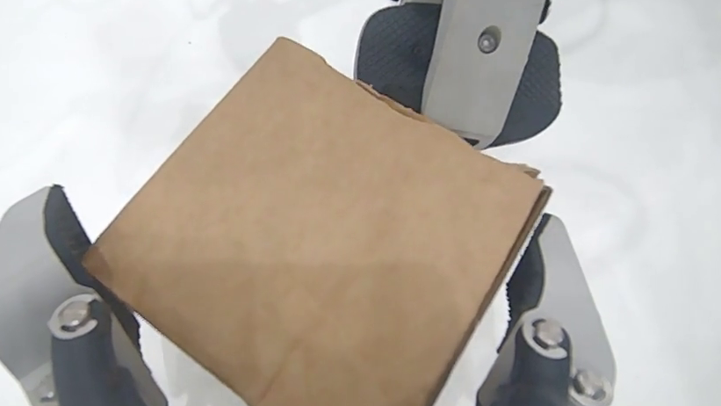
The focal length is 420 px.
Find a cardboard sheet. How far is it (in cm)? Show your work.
Pixel: (324, 247)
Edges: (189, 136), (465, 343)
Size in pixels = √((465 − 189)² + (343 − 136)²) = 345 px
Physical size ≈ 8.0 cm
Distance from the camera = focal length × physical size ÷ size in pixels = 420 × 8.0 ÷ 345 = 9.7 cm
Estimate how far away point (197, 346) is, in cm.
8.4
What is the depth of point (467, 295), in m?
0.09
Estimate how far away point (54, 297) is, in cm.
8.1
